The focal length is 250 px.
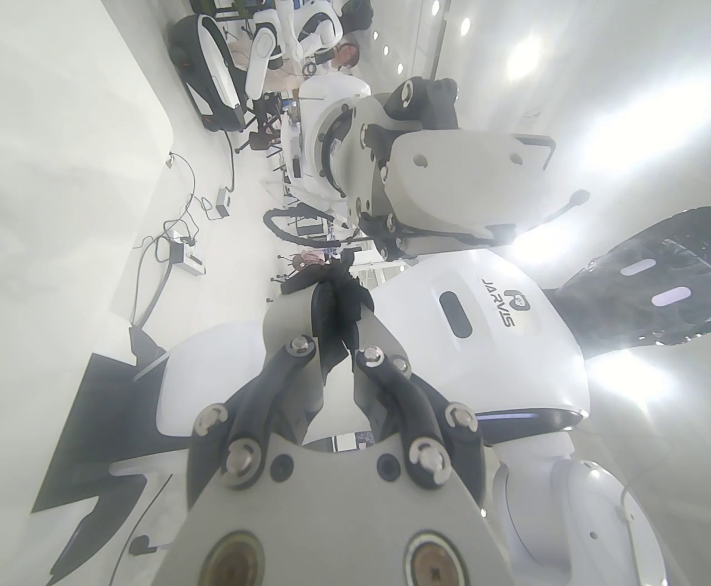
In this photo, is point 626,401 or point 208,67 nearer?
point 208,67

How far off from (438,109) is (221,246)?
7.832 ft

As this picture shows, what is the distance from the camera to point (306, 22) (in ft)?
5.923

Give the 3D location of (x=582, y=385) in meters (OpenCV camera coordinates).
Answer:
(0.321, 0.126, 0.330)

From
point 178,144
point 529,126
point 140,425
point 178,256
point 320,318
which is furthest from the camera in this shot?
point 529,126

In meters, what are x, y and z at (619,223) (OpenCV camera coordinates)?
(3.199, -0.782, 2.855)

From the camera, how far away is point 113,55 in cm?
42.1

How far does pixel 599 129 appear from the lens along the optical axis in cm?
288.4

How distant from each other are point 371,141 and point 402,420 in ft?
0.392

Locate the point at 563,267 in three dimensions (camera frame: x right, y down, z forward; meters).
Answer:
(3.085, -0.333, 3.446)

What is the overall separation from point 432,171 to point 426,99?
43mm

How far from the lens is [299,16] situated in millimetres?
1796

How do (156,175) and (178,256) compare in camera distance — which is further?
(178,256)

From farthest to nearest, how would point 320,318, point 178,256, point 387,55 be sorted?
point 387,55, point 178,256, point 320,318

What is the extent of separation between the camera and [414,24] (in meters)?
4.465

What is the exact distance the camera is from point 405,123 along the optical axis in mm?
116

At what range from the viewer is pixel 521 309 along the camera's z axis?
31.8 cm

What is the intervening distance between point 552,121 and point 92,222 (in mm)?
4823

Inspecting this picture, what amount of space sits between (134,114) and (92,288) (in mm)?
348

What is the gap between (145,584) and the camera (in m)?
1.018

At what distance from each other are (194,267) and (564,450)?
1.891 m

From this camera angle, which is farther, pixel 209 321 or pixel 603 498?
pixel 209 321

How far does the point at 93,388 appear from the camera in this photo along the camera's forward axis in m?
0.555
